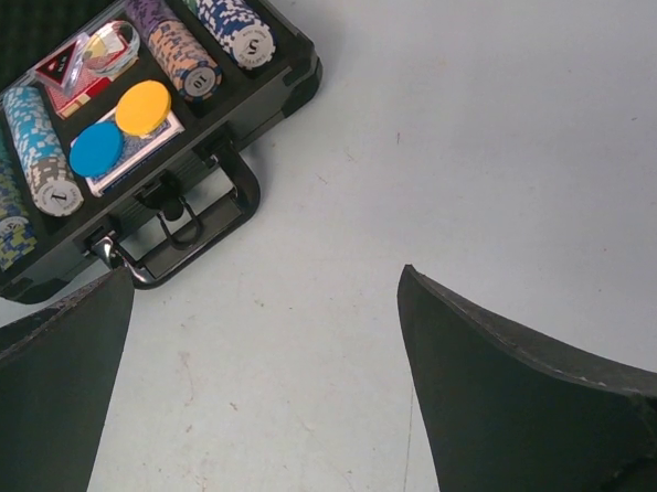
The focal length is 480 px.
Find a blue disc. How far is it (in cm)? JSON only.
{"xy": [99, 143], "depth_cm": 39.3}
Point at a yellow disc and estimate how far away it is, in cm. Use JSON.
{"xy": [145, 103], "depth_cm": 39.1}
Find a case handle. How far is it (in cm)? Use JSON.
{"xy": [210, 226], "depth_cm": 37.6}
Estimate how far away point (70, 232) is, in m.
0.380
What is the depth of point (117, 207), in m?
0.379
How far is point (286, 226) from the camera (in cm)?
37.4
